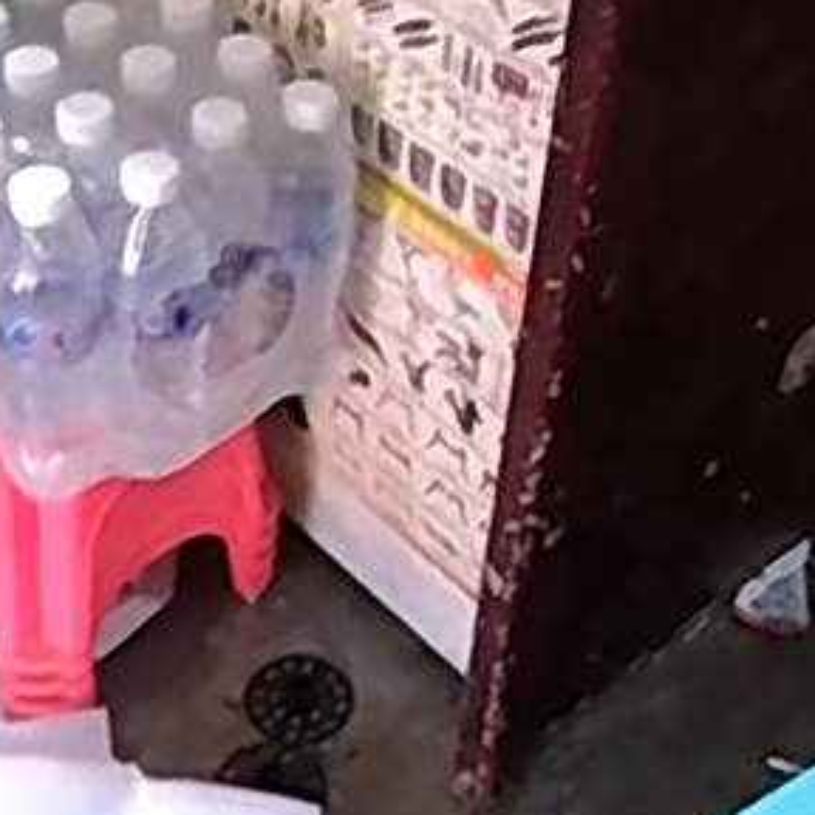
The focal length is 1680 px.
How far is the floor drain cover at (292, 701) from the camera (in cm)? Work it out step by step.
Endpoints: (241, 701), (355, 701)
True size ≈ 8.2 cm
Size in pixels = 355 − 241 = 114 px
Depth = focal length × true size / size in pixels = 1680 × 8.2 / 114 = 120.8 cm
